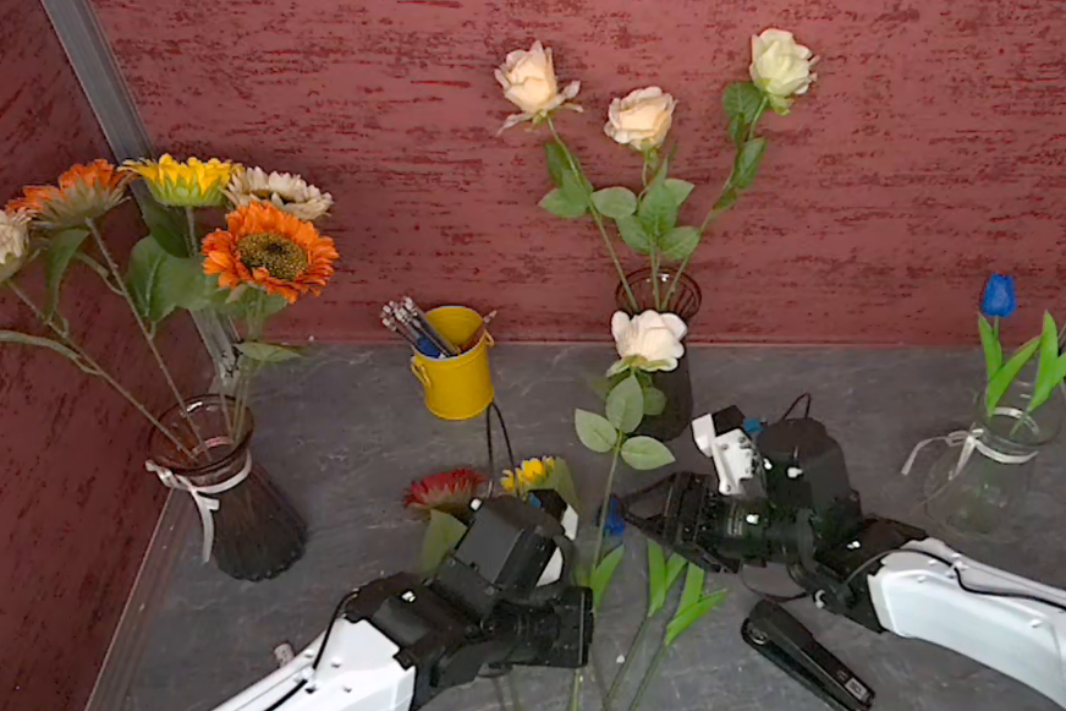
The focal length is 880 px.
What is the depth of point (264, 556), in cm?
98.2
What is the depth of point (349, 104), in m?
0.988
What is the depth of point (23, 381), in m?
0.847
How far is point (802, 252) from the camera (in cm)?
115.1
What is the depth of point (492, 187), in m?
1.071
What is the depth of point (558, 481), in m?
1.005
